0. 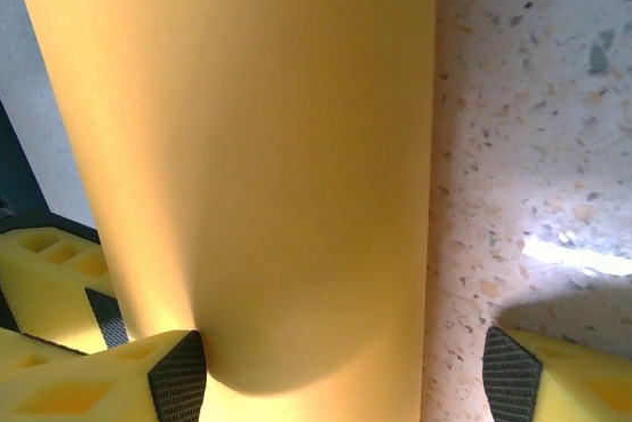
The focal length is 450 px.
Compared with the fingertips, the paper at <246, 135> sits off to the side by 1.5 cm to the left.
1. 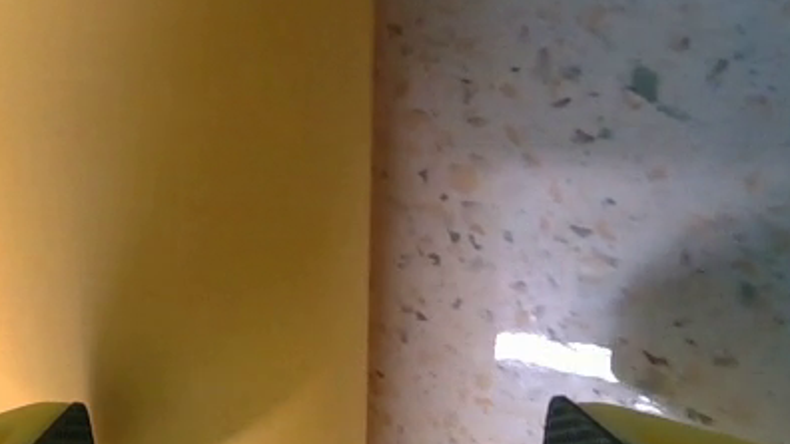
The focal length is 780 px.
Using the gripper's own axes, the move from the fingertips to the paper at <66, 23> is 2.6 cm to the left, 4.8 cm up and 1.0 cm forward.
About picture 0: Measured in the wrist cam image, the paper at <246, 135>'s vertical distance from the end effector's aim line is 4.9 cm up.
